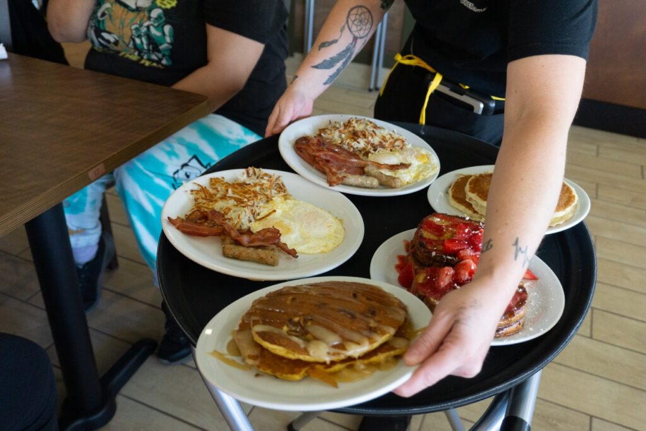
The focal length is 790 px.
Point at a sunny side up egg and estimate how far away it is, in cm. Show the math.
Position in the image: (302, 225)
Endpoints: (263, 208), (342, 239)
Apparent size = √((342 - 263)² + (239 - 208)²) = 85 px
Physical size ≈ 13.3 cm
Depth = focal length × physical size / apparent size = 790 × 13.3 / 85 = 123.6 cm
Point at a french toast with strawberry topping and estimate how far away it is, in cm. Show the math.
Position in the image: (452, 265)
Endpoints: (413, 236), (523, 316)
Apparent size = √((523 - 413)² + (316 - 236)²) = 136 px
Physical size ≈ 18.9 cm
Depth = focal length × physical size / apparent size = 790 × 18.9 / 136 = 109.8 cm
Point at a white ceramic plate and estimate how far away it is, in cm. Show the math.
Position in the image: (305, 387)
Endpoints: (199, 366), (414, 368)
Apparent size = √((414 - 199)² + (368 - 366)²) = 215 px
Physical size ≈ 24.7 cm
Depth = focal length × physical size / apparent size = 790 × 24.7 / 215 = 90.8 cm
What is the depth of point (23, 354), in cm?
126.2
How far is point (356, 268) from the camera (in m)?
1.150
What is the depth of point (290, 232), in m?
1.213
